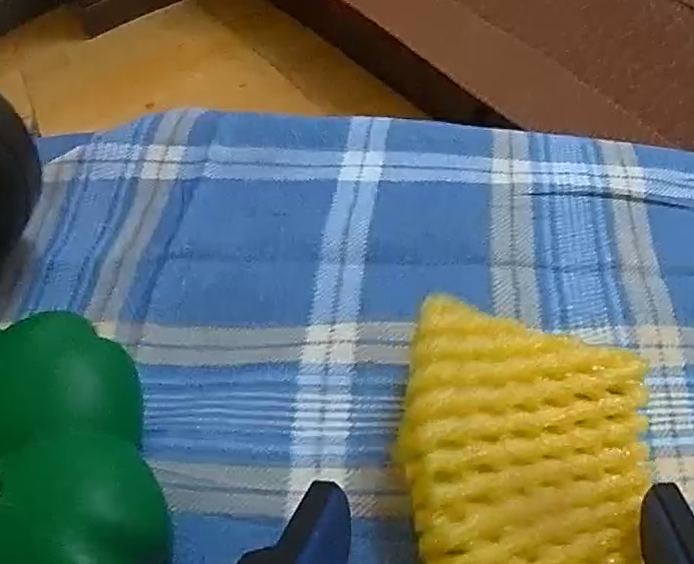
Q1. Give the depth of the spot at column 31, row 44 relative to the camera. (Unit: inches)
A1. 55.9

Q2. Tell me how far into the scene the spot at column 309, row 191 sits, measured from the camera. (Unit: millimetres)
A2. 183

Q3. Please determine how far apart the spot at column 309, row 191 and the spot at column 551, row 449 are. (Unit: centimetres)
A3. 10.7

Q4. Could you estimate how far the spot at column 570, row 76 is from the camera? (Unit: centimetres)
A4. 71.6

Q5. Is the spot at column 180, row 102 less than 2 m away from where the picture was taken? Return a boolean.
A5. True

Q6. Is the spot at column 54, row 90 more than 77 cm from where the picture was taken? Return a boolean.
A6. True

